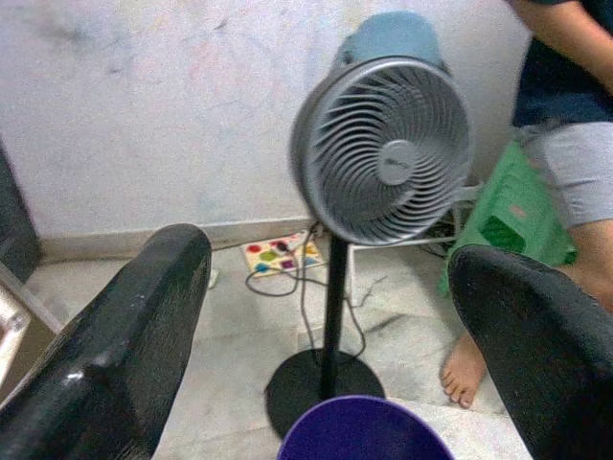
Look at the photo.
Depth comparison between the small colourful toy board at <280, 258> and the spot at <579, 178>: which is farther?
the small colourful toy board at <280, 258>

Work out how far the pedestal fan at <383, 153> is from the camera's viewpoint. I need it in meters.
~0.492 meters

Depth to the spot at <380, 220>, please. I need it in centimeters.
~53.6 centimeters

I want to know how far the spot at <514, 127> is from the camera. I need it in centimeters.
~91.1 centimeters

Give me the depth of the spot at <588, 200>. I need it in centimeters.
~70.7 centimeters

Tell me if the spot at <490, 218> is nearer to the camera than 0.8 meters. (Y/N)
N

